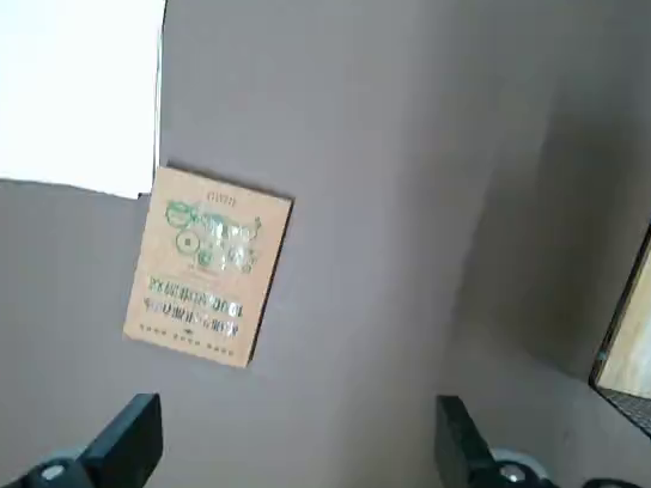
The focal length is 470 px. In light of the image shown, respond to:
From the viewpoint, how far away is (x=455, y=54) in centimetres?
55.6

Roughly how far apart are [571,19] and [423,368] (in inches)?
18.38

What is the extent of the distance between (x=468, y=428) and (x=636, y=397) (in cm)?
63.1

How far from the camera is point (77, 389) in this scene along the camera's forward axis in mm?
641

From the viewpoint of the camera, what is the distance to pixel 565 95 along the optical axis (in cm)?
56.0

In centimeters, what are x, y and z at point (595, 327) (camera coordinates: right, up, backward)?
(35.6, -11.0, -60.6)

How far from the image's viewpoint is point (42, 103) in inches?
22.86

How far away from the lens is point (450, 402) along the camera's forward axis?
0.425ft

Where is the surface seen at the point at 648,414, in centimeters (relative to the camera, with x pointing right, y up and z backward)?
(38.9, -20.6, -55.0)

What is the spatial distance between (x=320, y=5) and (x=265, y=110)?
5.46 inches

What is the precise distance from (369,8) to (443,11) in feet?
0.287

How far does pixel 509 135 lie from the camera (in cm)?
57.0

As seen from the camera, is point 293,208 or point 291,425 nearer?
point 293,208

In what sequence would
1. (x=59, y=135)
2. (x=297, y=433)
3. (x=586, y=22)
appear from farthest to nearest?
(x=297, y=433) > (x=59, y=135) > (x=586, y=22)

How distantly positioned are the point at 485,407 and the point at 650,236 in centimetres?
30.5

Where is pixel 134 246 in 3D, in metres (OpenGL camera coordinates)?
(-0.249, -0.004, -0.605)

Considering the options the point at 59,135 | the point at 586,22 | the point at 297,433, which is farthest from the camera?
the point at 297,433

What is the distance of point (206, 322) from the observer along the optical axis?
60.7 centimetres

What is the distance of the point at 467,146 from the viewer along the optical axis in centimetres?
57.3

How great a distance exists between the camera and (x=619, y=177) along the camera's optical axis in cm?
57.3

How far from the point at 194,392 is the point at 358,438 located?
236mm

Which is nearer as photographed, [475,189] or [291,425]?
[475,189]

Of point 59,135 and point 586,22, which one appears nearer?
point 586,22
